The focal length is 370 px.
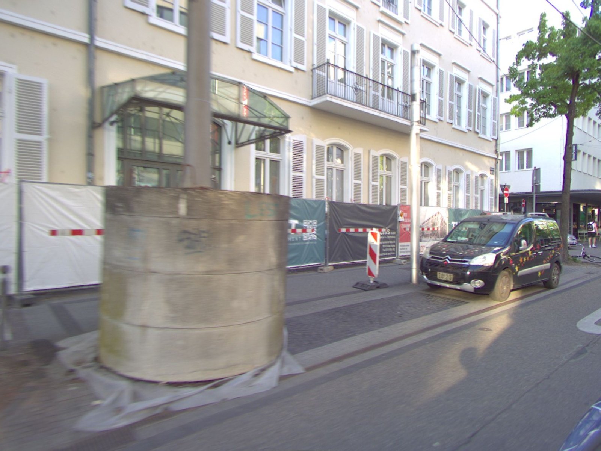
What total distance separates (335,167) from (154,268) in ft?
30.5

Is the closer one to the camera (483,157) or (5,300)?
(5,300)

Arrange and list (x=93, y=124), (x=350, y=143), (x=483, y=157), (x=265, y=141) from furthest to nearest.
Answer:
(x=483, y=157), (x=350, y=143), (x=265, y=141), (x=93, y=124)

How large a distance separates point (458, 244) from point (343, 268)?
3.71 metres

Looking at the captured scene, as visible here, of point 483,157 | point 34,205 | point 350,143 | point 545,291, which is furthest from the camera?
point 483,157

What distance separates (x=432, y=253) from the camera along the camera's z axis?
821cm

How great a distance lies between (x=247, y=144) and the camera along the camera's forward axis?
9891 mm

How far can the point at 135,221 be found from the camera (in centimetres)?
362

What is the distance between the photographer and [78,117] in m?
7.42

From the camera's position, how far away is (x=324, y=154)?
1160 centimetres

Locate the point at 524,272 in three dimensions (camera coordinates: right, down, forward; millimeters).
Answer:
(4791, 962, 7913)

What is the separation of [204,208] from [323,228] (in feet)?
23.8

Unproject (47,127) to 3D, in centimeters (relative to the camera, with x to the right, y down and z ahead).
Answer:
(-474, -176, 701)

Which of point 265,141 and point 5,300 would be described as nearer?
point 5,300

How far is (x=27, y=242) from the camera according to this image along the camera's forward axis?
6336 mm

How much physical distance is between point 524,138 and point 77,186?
3220 cm

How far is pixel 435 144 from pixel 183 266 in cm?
1448

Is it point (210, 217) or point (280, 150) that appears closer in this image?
point (210, 217)

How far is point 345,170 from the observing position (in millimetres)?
12595

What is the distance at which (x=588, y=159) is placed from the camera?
31.1m

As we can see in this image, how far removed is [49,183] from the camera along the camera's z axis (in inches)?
254

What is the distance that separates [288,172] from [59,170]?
564 centimetres

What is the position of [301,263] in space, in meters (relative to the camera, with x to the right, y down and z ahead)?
(0.02, 0.99, 10.08)
